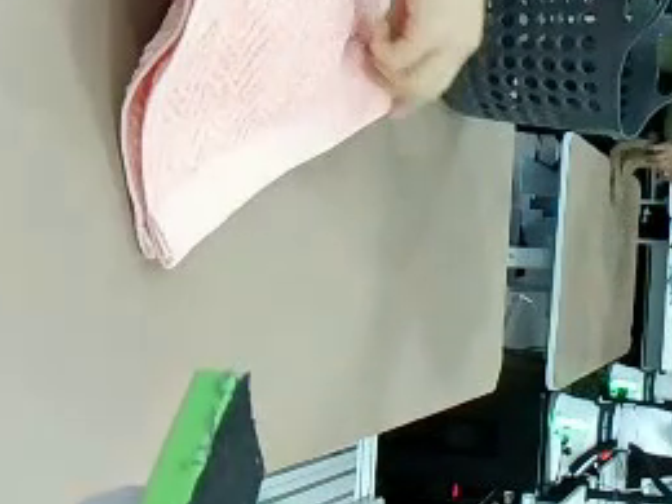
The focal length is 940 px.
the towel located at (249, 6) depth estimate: 21.6 inches
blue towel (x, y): Blue towel not found
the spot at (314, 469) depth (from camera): 42.7 inches
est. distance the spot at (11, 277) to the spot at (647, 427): 73.5 inches
